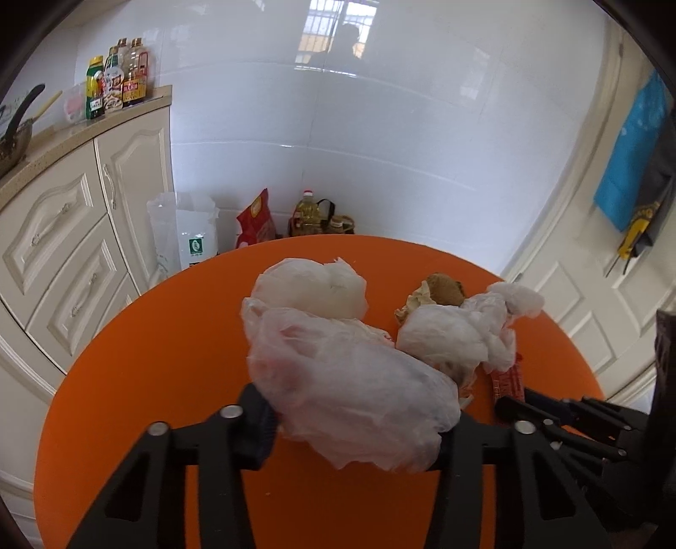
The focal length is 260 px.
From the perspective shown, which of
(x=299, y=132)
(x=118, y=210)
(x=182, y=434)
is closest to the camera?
(x=182, y=434)

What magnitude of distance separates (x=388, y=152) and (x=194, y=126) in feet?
2.103

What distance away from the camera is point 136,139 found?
0.493 meters

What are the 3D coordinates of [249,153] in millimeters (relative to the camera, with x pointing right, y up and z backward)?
(-278, 439, -748)

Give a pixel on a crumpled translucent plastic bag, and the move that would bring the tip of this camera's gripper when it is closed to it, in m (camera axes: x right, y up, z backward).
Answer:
(350, 380), offset (0.005, 0.007, 0.054)

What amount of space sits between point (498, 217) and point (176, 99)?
122.9cm

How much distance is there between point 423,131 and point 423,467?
83.0 centimetres

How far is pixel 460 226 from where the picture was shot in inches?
35.95

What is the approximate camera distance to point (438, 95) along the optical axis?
561 mm

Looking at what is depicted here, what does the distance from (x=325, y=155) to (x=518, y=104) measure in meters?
0.660

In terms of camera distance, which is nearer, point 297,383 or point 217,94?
point 297,383

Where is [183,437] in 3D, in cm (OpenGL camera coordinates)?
(-4.8, -4.7, -6.3)

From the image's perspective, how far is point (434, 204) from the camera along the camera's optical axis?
856 millimetres

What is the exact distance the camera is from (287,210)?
92.2 cm

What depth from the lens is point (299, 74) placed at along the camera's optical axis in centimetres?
55.0

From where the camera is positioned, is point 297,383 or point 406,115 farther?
point 406,115

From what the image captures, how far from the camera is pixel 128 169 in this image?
0.502 meters

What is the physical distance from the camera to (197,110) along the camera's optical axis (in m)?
0.616
